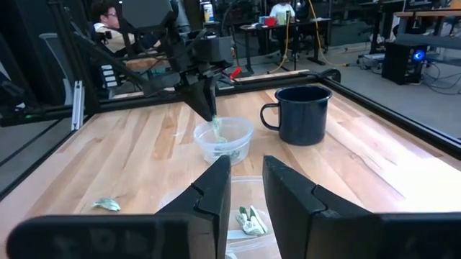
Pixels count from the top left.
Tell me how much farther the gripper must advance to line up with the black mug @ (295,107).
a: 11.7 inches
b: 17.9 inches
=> a: 11.7 inches
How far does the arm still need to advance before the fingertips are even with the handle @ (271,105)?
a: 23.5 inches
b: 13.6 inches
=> b: 13.6 inches
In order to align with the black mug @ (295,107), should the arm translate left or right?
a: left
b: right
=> b: right
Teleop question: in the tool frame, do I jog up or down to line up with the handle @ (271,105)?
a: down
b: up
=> a: down
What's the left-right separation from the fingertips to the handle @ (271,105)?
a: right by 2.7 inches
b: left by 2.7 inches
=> a: right by 2.7 inches
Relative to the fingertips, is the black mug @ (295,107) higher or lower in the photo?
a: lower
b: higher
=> b: higher
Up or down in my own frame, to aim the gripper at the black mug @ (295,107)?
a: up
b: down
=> b: down
